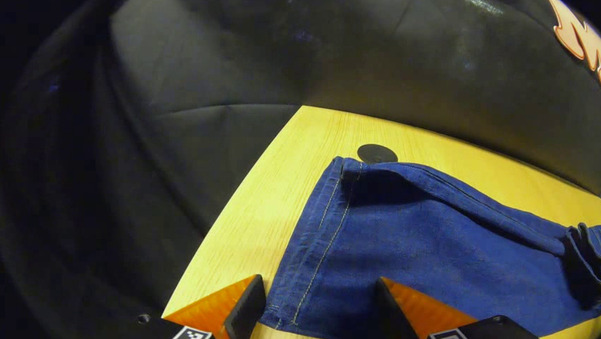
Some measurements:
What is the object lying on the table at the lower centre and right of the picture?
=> It is a piece of blue denim clothing or fabric with stitched seams.
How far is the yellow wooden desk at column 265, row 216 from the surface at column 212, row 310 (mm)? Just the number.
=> 81
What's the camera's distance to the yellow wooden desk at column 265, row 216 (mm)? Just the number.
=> 148
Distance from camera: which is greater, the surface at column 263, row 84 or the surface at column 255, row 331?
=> surface at column 263, row 84
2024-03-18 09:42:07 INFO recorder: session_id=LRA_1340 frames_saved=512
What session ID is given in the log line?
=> The session ID is LRA_1340.
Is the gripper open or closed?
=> The gripper is open, with a gap between its two fingers.
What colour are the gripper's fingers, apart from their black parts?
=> Orange
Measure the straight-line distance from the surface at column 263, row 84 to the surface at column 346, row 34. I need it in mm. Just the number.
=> 112
